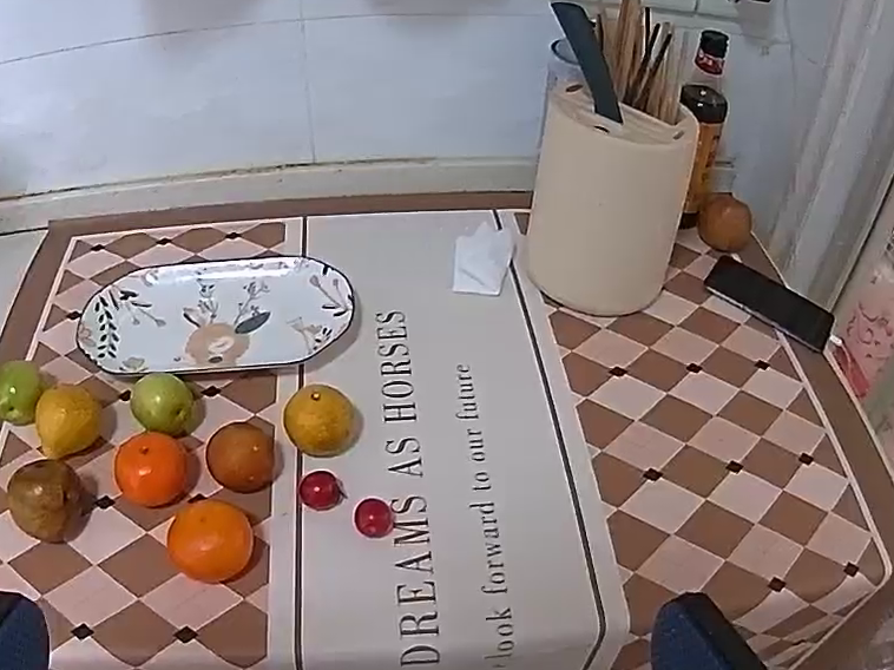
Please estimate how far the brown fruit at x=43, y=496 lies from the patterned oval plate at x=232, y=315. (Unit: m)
0.277 meters

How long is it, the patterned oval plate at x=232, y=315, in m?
0.277 meters

